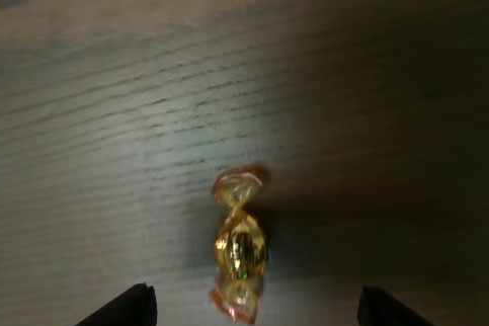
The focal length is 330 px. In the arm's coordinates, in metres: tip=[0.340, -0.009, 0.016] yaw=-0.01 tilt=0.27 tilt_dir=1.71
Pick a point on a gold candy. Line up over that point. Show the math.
Gold candy: pixel (239, 246)
Spot straight below the gripper: (265, 253)
Offset right in the picture ~ -0.009 m
Offset up in the picture ~ 0.004 m
Picture right, in the arm's axes = (cos(yaw), sin(yaw)) = (cos(-0.01), sin(-0.01)) = (1.000, -0.010)
Picture up, in the arm's axes = (-sin(yaw), cos(yaw)) = (0.010, 1.000)
Move = offset right * picture right + offset up * picture up = -0.009 * (1.000, -0.010) + 0.004 * (0.010, 1.000) = (-0.009, 0.004) m
Goal = tip + move = (0.340, -0.009) + (-0.009, 0.004) = (0.331, -0.005) m
Length of the move = sqrt((-0.009)**2 + 0.004**2) = 0.010 m
Lined up to begin with (within 0.02 m)? 0.010 < 0.02, so yes
